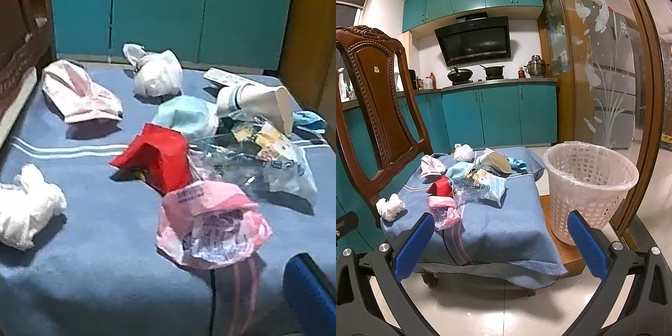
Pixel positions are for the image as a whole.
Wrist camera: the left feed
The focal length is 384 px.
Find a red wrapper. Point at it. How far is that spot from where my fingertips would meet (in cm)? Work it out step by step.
Where the fingertips would meet: pixel (124, 250), depth: about 13.1 cm
Red wrapper: pixel (156, 155), depth: about 36.6 cm
Ahead = object depth - fingertip depth = 36.6 - 13.1 = 23.5 cm
Right of the fingertips: about 3.0 cm
Down from the fingertips: about -3.0 cm
Distance = sqrt(ahead^2 + right^2 + down^2) = sqrt(23.5^2 + 3.0^2 + (-3.0)^2) = 23.9 cm
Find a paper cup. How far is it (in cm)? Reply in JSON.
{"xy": [255, 102], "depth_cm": 41.7}
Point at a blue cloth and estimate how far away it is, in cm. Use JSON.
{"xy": [90, 286], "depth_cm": 28.6}
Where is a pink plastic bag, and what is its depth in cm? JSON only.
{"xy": [212, 227], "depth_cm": 28.5}
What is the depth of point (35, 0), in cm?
54.1
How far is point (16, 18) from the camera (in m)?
0.436
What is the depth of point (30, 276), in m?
0.286
